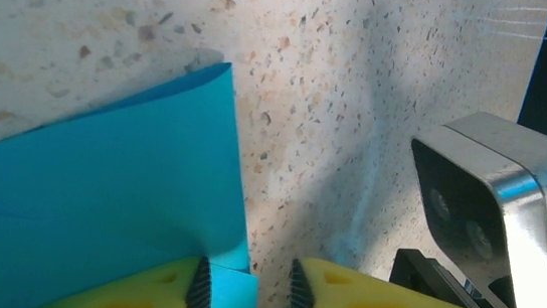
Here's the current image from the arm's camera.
### What side-to-side motion aligns the claw with the paper plane at (83, 213)?
left by 1.1 inches

### wrist cam: the paper plane at (83, 213) above or below the jaws' center line, how far
up by 1.2 inches

